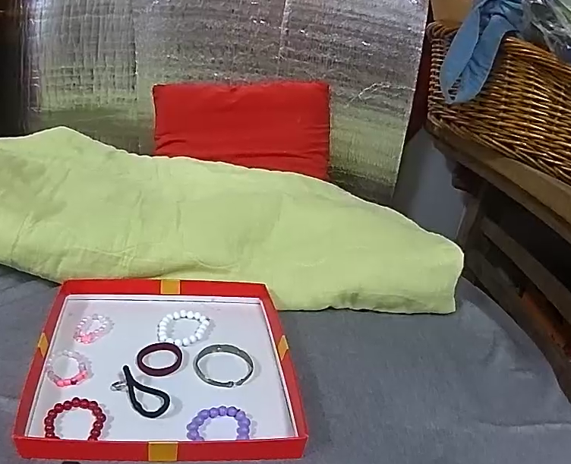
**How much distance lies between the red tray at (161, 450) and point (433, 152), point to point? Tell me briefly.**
Somewhere around 109.0 cm.

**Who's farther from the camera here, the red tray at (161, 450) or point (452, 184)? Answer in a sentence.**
It's point (452, 184).

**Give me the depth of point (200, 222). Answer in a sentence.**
That's 64.1 cm.

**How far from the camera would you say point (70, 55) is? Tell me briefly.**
Roughly 102.8 cm.

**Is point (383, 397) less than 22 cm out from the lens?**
No

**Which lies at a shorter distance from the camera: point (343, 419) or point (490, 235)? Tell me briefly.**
Looks like point (343, 419).

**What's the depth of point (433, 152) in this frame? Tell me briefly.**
Maybe 122.3 cm.

